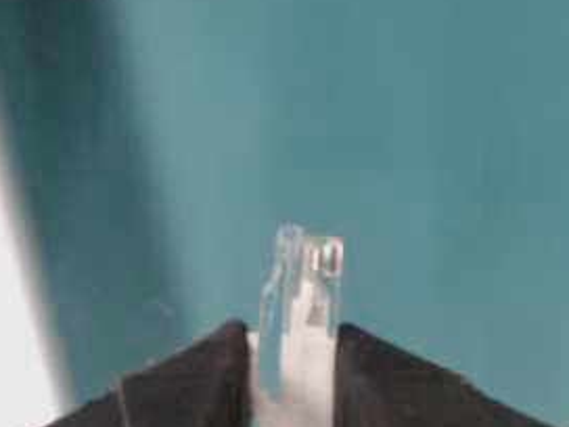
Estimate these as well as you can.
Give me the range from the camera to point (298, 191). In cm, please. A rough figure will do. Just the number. 23
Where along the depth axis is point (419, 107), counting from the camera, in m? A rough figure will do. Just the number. 0.23
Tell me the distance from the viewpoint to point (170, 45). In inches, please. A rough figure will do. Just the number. 9
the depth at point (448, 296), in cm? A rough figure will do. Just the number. 24
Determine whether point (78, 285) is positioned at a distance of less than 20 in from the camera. yes
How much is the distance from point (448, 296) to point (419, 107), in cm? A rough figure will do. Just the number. 3
